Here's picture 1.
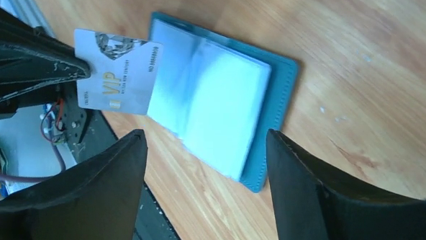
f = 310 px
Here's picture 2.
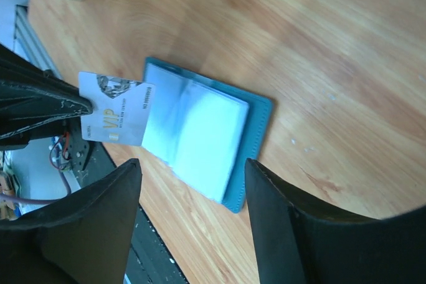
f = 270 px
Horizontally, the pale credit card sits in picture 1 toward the left.
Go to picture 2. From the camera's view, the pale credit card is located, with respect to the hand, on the left.
